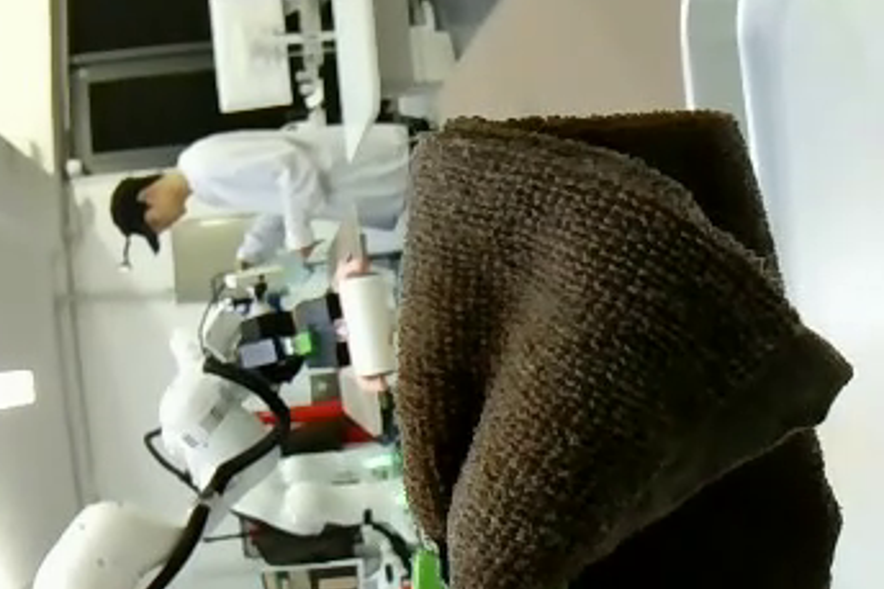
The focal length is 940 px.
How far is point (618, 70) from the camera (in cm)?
61.9
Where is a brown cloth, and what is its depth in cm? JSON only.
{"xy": [618, 387], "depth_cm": 12.2}
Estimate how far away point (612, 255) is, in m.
0.12
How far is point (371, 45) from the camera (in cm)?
187.8
